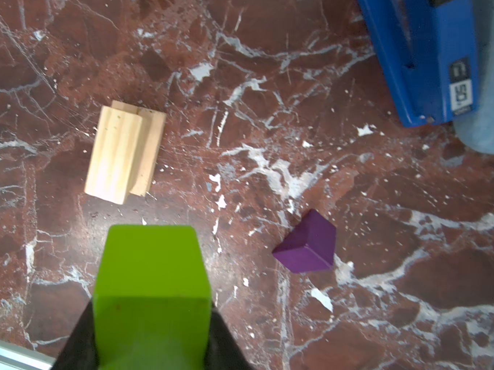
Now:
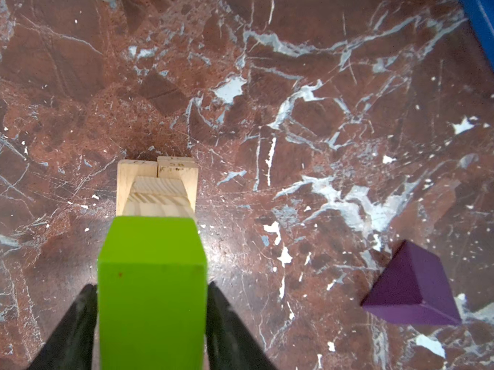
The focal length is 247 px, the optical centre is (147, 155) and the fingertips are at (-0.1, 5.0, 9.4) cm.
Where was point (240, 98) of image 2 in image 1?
[207, 78]
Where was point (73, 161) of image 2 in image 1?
[85, 100]
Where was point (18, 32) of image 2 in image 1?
[67, 5]
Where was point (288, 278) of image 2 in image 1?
[221, 220]
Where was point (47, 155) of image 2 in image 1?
[68, 92]
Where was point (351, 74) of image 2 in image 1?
[288, 77]
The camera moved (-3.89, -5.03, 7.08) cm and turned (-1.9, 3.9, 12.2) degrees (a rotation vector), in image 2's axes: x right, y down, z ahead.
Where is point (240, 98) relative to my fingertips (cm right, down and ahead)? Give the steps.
Same point in image 1: (207, 78)
Lens distortion: small
Corrected for the turn = (207, 78) rotated by (1.9, -3.9, -12.2) degrees = (172, 61)
Shift in x = 172 - 240 = -68 px
Pixels from centre = 172 - 147 = 25 px
Depth = (focal length * move right - pixels from centre * move ahead) / shift = (247 * (-3.89) - 25 * 7.08) / (-68) = (-960.83 - 177) / (-68) = -1137.83 / (-68) = 16.7 cm
Right of the camera ~ 6.4 cm
Down from the camera ~ -3.7 cm
Offset = (right, down, depth) - fingertips = (6.4, -3.7, 16.7) - (-0.1, 5.0, 9.4) = (6.5, -8.7, 7.3) cm
Would the fingertips close on that exact spot? no
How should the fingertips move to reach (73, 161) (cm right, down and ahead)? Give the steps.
Same point in image 1: (85, 100)
Lens distortion: small, but non-square pixels can throw off triangulation
Depth ~ 18.3 cm
Right of the camera = (x - centre x) * depth / focal length = (73 - 147) * 18.3 / 247 = -5.5 cm
Down from the camera = (y - centre y) * depth / focal length = (161 - 155) * 18.3 / 247 = 0.4 cm
Offset = (right, down, depth) - fingertips = (-5.5, 0.4, 18.3) - (-0.1, 5.0, 9.4) = (-5.4, -4.6, 8.9) cm
Would the fingertips close on that exact spot? no
